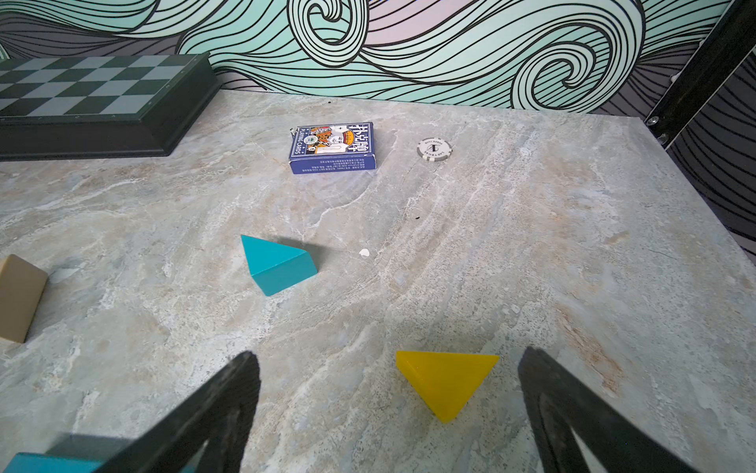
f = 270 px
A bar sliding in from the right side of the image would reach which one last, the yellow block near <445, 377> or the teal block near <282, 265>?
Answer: The teal block
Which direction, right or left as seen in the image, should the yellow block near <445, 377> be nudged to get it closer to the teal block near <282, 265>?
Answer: Left
